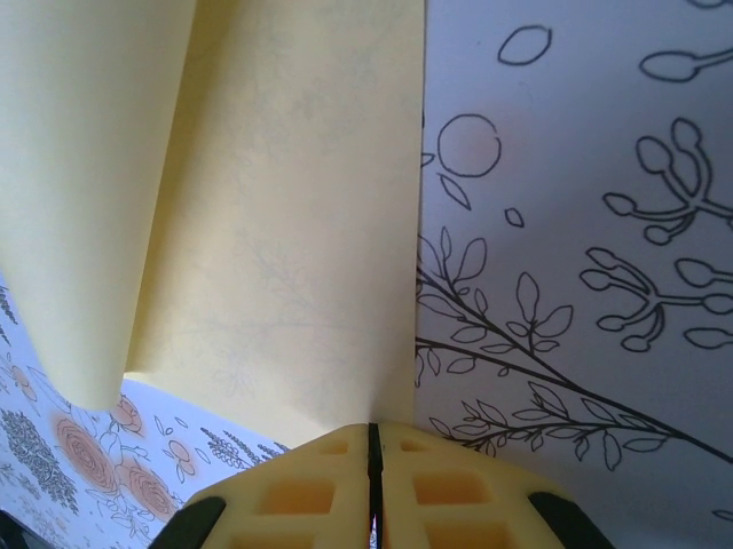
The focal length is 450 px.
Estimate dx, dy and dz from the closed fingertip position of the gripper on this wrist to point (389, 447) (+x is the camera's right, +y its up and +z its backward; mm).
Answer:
(2, 5, 16)

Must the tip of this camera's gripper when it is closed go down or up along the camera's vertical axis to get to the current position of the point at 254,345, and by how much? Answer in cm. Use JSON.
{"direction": "up", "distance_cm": 1.9}

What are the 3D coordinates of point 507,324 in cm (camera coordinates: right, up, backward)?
(2.1, -0.8, -6.9)

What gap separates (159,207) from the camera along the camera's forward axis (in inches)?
3.92

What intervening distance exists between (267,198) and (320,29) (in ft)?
0.10

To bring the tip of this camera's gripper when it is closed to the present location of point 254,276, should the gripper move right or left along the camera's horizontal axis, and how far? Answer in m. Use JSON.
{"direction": "left", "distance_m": 0.025}

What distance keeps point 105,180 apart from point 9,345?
14.9 centimetres

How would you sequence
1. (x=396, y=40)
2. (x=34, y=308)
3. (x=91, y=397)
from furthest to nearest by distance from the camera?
(x=91, y=397), (x=34, y=308), (x=396, y=40)

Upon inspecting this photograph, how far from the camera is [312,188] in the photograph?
77mm

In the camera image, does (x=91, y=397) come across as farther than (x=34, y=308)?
Yes

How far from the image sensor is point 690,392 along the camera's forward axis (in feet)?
0.20

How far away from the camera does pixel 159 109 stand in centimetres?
7.4

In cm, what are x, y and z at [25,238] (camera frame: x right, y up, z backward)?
(-6.3, 0.7, -8.1)

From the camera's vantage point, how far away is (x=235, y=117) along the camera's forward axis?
0.08 meters

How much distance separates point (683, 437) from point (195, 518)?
0.224 feet

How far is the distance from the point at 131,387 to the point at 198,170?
87 millimetres

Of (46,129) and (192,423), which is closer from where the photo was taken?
(46,129)

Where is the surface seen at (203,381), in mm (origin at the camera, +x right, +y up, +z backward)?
(-44, -28, -118)

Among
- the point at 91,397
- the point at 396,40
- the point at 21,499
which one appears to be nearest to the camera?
the point at 396,40

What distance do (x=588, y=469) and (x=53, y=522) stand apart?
300mm

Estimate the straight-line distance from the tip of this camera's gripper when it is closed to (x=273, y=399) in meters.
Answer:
0.03

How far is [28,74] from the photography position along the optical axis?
66mm

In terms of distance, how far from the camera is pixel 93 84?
6.7cm

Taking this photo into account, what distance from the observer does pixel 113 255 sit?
88 mm

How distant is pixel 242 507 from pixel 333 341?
0.116 ft

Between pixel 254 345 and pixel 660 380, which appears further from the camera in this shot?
pixel 254 345

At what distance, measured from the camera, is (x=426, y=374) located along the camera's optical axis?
81 millimetres
